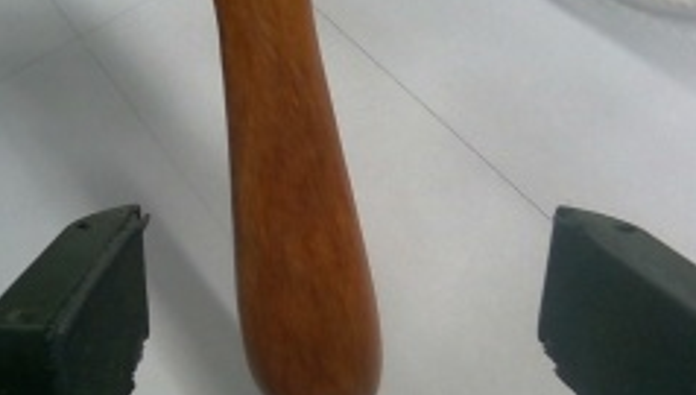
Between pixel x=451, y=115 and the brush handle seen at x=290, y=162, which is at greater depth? pixel x=451, y=115
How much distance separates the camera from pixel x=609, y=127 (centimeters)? 24.7
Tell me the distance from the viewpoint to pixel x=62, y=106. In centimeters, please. 26.3
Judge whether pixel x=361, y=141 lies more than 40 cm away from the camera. Nope.
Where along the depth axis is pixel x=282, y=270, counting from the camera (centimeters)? 12.4
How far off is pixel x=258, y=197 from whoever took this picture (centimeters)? 12.4
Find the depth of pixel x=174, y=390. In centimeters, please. 19.8
